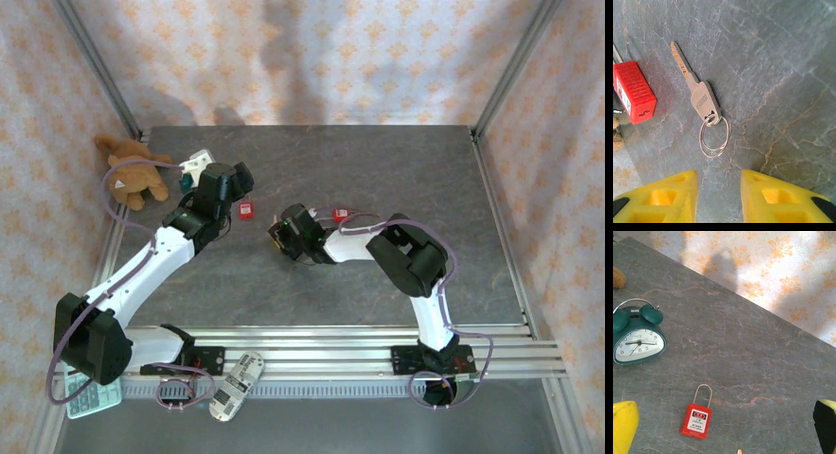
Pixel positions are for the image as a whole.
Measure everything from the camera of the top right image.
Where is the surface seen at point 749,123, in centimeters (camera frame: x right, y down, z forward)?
(1.1, 0.5, 8.0)

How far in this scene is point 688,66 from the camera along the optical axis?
0.326 feet

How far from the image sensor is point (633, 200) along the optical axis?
2.44 inches

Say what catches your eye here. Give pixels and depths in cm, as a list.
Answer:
- red padlock [633, 90]: 14.9 cm
- key [694, 86]: 9.9 cm

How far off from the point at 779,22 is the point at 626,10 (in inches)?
5.41

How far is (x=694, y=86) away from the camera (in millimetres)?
99

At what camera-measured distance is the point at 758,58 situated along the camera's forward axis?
0.07 m

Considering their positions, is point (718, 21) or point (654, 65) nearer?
point (718, 21)

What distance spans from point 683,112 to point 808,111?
0.09 m

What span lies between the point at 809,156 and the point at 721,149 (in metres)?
0.05

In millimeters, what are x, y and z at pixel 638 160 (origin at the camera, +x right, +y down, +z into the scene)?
(-172, 97, 357)

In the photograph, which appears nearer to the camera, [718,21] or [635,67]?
[718,21]

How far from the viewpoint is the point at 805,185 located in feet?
0.23

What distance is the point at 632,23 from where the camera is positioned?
0.14m

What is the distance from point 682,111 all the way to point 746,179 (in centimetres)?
6.8

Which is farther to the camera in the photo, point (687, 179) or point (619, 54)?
point (619, 54)

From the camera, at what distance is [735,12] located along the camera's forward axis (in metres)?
0.07

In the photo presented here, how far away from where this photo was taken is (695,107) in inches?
4.16
